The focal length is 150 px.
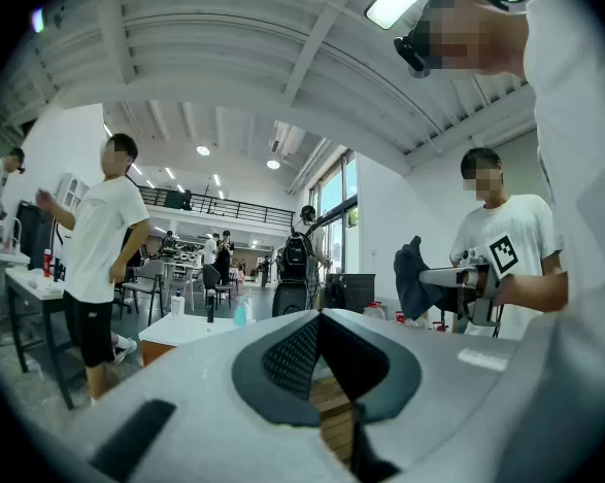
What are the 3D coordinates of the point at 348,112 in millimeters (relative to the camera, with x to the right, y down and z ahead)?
(513, -1497, 1424)

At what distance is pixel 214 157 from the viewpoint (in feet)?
19.784

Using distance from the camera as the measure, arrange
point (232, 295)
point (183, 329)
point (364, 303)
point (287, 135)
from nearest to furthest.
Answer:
point (183, 329) → point (364, 303) → point (232, 295) → point (287, 135)

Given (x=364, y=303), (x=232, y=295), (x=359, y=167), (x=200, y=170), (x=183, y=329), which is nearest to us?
(x=183, y=329)

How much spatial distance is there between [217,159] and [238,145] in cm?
114.3

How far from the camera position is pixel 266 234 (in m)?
6.769

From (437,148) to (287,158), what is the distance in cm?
546.3

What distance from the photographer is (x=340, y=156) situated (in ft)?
14.728

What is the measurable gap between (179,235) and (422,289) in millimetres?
8004

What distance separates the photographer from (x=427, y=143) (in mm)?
1560

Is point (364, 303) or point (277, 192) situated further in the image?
point (277, 192)

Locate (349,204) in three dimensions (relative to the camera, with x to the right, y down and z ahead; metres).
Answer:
(1.216, -0.959, 3.809)

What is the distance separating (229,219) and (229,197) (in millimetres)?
1093

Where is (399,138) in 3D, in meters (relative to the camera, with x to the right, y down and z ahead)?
(1.304, -1.414, 1.636)

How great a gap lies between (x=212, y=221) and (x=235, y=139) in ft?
11.707

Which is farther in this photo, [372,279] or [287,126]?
[287,126]

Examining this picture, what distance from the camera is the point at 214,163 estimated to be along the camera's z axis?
238.79 inches

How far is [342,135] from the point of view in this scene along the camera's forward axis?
1544 millimetres

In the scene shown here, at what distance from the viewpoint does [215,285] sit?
2551 millimetres

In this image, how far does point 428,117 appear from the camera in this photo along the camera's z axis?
3.888ft

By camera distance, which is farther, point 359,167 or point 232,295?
point 232,295

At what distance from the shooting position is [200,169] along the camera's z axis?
19.310ft

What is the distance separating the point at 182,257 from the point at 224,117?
562.2 centimetres
